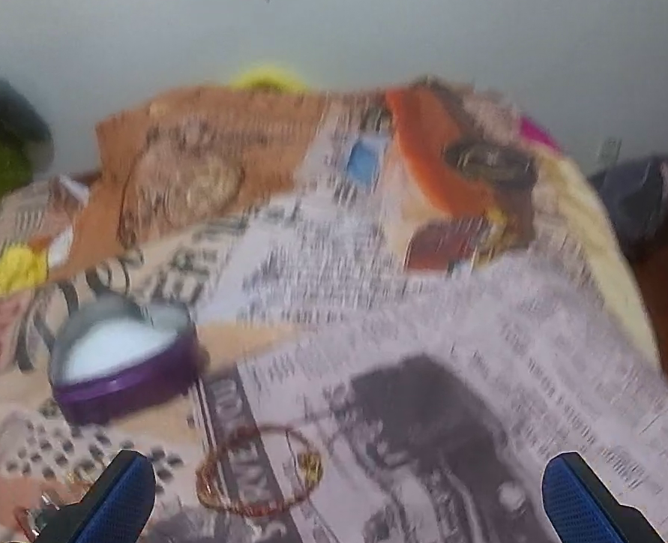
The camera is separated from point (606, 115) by 1389 mm.
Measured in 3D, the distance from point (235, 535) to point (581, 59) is 1644 mm.
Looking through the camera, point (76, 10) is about 1257 mm away.
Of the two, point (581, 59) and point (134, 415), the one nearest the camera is point (134, 415).
